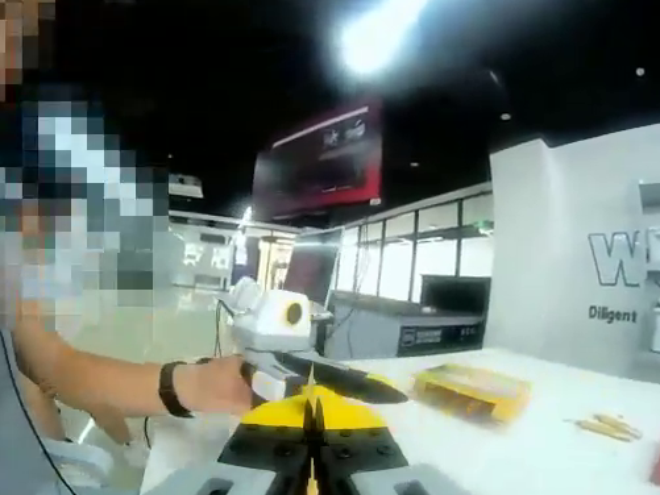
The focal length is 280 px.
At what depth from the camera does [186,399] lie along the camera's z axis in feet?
0.83

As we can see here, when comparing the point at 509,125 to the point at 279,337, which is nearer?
the point at 279,337

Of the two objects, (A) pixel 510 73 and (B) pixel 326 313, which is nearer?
(B) pixel 326 313

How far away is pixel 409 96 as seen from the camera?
7.499 feet

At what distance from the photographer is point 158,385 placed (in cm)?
26.5

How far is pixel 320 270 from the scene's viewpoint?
0.85 metres

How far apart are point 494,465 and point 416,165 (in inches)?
143.87

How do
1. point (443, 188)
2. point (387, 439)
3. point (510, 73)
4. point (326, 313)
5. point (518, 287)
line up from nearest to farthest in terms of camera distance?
point (387, 439) → point (326, 313) → point (510, 73) → point (518, 287) → point (443, 188)

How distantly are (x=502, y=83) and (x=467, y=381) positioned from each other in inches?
99.67

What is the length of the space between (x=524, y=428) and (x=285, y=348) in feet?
1.33

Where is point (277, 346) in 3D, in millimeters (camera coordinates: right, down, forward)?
(-55, 104, 277)

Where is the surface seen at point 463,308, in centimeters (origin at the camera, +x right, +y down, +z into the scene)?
(166.7, 74.1, 315.3)

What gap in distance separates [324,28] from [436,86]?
1109 mm

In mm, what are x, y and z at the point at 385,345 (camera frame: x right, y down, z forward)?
(485, 843, 2284)

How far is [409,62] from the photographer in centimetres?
187.1

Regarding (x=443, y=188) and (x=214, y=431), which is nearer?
(x=214, y=431)

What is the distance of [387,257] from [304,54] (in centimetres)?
400.2

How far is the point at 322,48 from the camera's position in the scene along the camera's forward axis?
70.53 inches

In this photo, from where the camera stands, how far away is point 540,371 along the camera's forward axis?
22.89 inches

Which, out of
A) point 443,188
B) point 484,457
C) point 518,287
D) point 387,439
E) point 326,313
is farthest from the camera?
point 443,188

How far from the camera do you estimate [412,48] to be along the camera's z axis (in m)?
1.71

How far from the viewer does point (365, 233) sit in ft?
19.10

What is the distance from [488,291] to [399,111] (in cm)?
220.2
